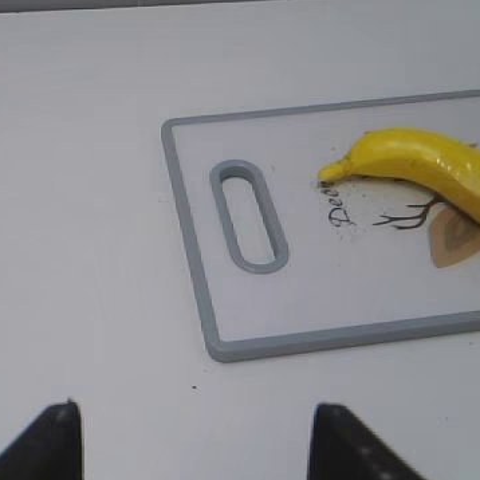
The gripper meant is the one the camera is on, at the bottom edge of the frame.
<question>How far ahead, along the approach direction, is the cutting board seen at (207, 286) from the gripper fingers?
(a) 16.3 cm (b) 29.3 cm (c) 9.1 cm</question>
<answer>(b)</answer>
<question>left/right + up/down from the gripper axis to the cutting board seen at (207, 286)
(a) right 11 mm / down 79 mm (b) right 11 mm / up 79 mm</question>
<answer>(a)</answer>
